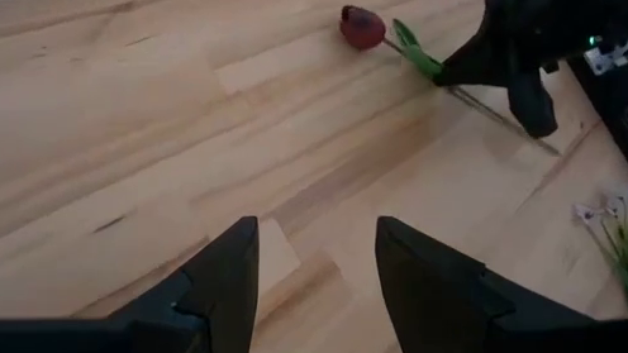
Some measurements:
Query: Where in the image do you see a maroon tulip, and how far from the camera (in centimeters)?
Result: (362,27), 37.9 cm
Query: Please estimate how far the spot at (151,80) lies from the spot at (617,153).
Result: ~64.4 cm.
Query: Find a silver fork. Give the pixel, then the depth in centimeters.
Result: No silver fork in view.
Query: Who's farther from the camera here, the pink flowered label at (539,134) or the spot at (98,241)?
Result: No pink flowered label visible.
